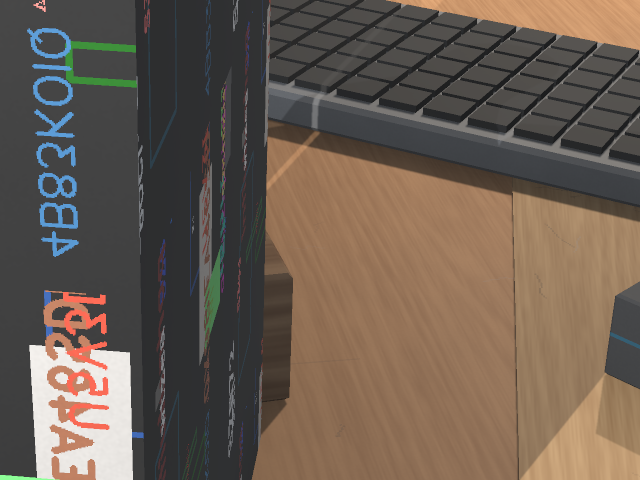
**Question:** The point at (184,420) and the point at (612,349): which one is nearer to the camera?
**Answer:** the point at (184,420)

**Question:** The point at (613,92) and the point at (632,35): which one is nearer to the camera?
**Answer:** the point at (613,92)

**Question:** The point at (581,135) and the point at (386,31): which one is nearer to the camera?
**Answer:** the point at (581,135)

**Question:** Tell me the distance from the camera to the point at (618,120). Measure in inches.
**Answer:** 23.7 inches

**Question:** I want to know how far the point at (632,35) is from the point at (612,349). Measure in inches.
**Answer:** 12.5 inches

**Question:** Find the real distance, not the image one, between the point at (184,420) and the point at (386,31). Measure in inches.
**Answer:** 16.8 inches

